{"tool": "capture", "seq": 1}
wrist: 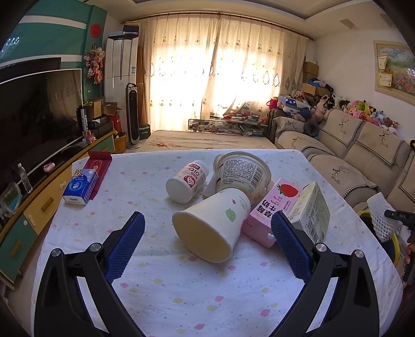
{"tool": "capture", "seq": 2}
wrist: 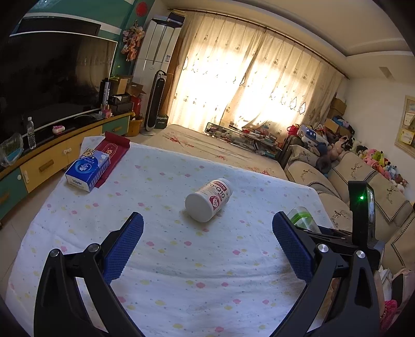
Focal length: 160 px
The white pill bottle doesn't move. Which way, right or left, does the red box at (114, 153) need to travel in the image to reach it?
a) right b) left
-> a) right
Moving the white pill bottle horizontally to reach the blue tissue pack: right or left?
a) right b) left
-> b) left
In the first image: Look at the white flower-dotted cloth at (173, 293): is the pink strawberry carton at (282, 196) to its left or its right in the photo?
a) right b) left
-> a) right
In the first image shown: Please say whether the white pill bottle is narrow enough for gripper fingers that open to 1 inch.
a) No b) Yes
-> a) No
